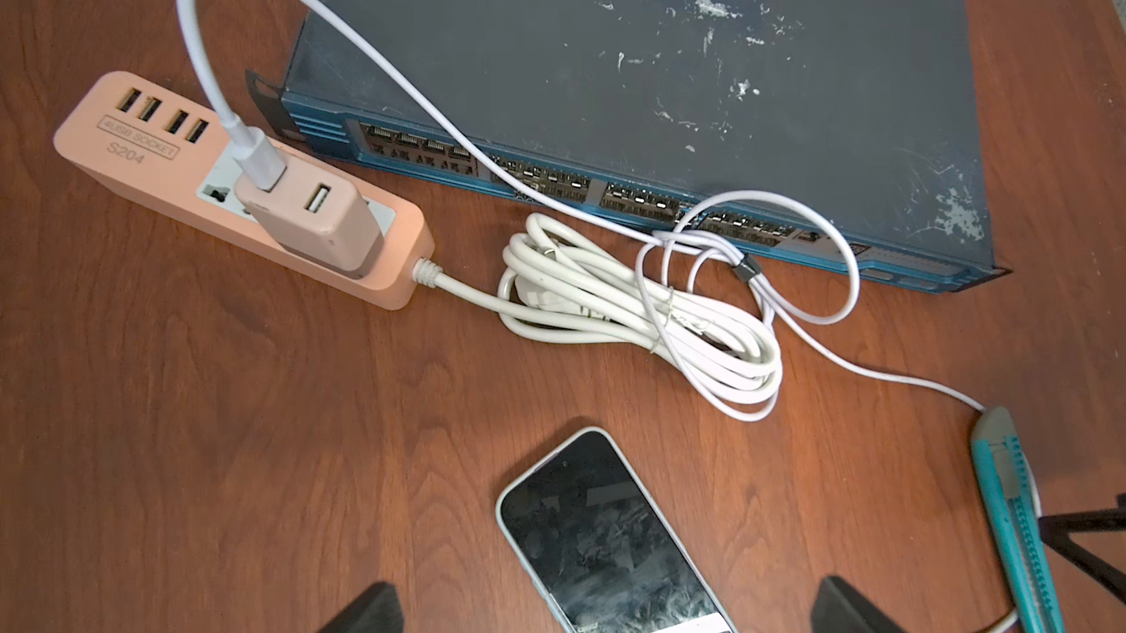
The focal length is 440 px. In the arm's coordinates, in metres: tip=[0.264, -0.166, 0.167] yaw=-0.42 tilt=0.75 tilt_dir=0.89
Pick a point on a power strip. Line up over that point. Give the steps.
Power strip: at (140, 136)
Where the gripper would land: (550, 512)
Gap right in the picture ~ -0.199 m
Gap up in the picture ~ 0.164 m
Picture right, in the arm's axes = (cos(yaw), sin(yaw)) = (cos(-0.42), sin(-0.42)) = (0.913, -0.408)
Picture up, in the arm's axes = (-sin(yaw), cos(yaw)) = (0.408, 0.913)
Move = gap right * picture right + gap up * picture up = -0.199 * (0.913, -0.408) + 0.164 * (0.408, 0.913) = (-0.115, 0.231) m
Target = tip + move = (0.264, -0.166) + (-0.115, 0.231) = (0.149, 0.065) m
Length of the move = sqrt((-0.115)**2 + 0.231**2) = 0.258 m
Lined up to begin with (within 0.02 m)? 0.258 >= 0.02, so no
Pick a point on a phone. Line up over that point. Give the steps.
Phone: at (636, 608)
Where the gripper would land: (550, 512)
Gap right in the picture ~ 0.049 m
Gap up in the picture ~ -0.047 m
Picture right, in the arm's axes = (cos(yaw), sin(yaw)) = (cos(-0.42), sin(-0.42)) = (0.913, -0.408)
Picture up, in the arm's axes = (-sin(yaw), cos(yaw)) = (0.408, 0.913)
Move = gap right * picture right + gap up * picture up = 0.049 * (0.913, -0.408) + (-0.047) * (0.408, 0.913) = (0.026, -0.063) m
Target = tip + move = (0.264, -0.166) + (0.026, -0.063) = (0.290, -0.229) m
Length of the move = sqrt(0.026**2 + (-0.063)**2) = 0.068 m
Lined up to begin with (within 0.02 m)? 0.068 >= 0.02, so no
